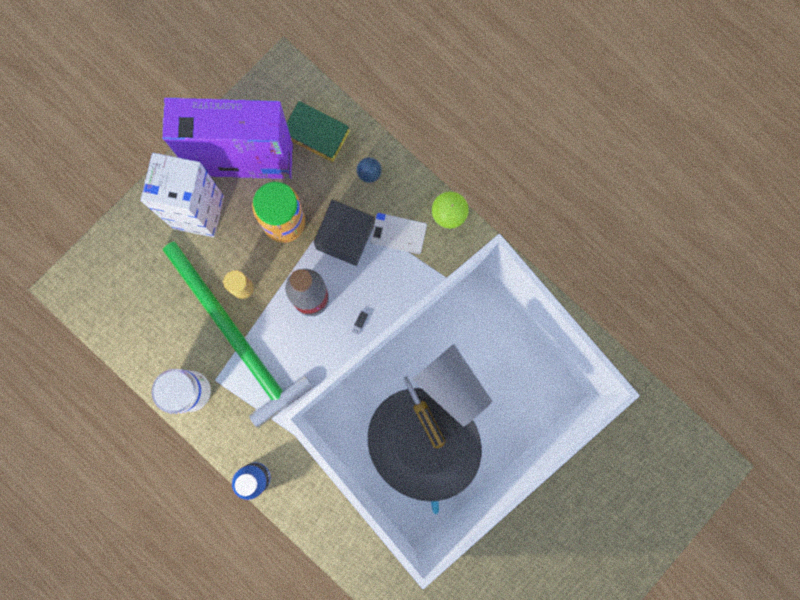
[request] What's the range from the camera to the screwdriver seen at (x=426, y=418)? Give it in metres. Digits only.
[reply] 1.20
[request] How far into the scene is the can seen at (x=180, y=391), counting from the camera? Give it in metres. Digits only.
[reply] 1.21
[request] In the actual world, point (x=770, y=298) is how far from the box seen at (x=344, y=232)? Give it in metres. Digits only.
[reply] 1.58
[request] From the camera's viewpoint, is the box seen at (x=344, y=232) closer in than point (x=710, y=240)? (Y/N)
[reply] Y
